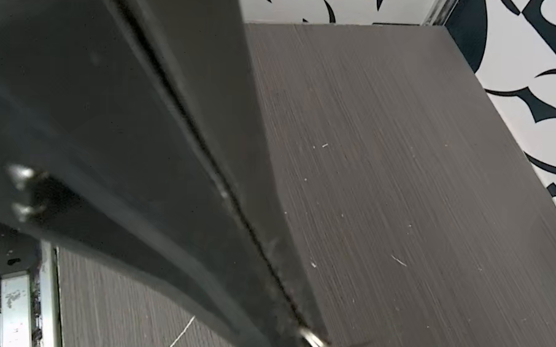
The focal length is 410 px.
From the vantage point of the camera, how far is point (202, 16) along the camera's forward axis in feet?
0.243

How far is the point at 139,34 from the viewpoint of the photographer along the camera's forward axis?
7.0cm

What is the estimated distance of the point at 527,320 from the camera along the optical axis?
1.655 ft

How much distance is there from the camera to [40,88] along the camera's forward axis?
60 millimetres

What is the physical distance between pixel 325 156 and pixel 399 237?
0.149m

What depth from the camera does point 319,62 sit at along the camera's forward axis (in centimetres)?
69.6

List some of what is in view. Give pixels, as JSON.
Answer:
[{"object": "small ring", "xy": [316, 346]}]

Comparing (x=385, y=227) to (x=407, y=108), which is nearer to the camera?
(x=385, y=227)

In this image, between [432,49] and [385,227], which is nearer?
[385,227]

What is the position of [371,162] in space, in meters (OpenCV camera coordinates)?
(0.141, -0.015, 0.600)

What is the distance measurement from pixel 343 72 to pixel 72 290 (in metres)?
0.488

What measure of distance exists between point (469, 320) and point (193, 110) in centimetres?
52.6

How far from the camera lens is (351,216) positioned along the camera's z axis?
21.33 inches

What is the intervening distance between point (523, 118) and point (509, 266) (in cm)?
30.2

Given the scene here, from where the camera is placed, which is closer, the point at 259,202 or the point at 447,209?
the point at 259,202

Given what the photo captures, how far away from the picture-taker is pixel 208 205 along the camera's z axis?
0.074m

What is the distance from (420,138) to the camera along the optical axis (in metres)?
0.651

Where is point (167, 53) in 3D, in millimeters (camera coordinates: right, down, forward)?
(-17, -18, 70)
